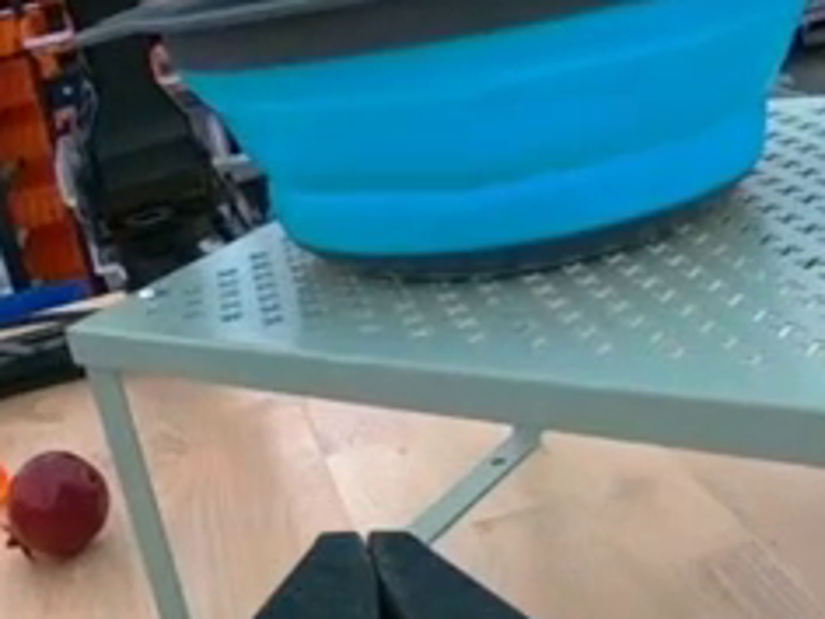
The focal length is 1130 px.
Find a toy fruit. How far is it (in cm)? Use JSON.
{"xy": [61, 501], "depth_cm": 52.1}
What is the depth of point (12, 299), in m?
2.713
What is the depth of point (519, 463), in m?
0.521
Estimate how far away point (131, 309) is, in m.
0.347
